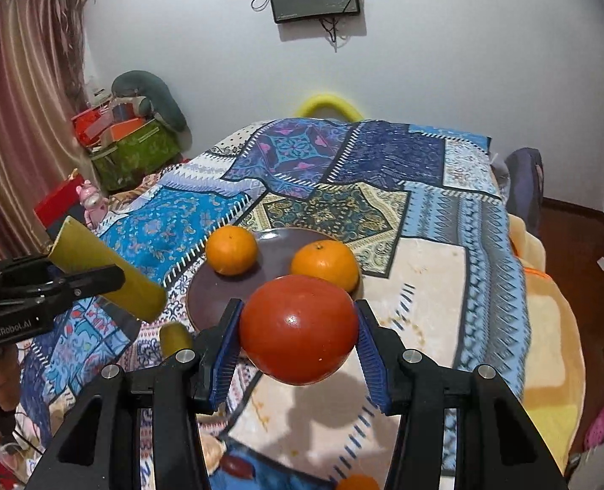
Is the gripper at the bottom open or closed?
It is partly open, with its jaws closed around a round red object.

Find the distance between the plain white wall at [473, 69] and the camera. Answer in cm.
Approx. 80.3 centimetres.

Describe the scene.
A room with a pale wall and a curtain on the left has a large surface covered by a patchwork-patterned cloth. Round orange and red produce is in the middle of the view, along with a dark plate. Black robotic grippers reach in from the left and the bottom.

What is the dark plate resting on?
The dark plate is on the patchwork cloth.

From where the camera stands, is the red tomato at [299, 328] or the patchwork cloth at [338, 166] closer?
The red tomato.

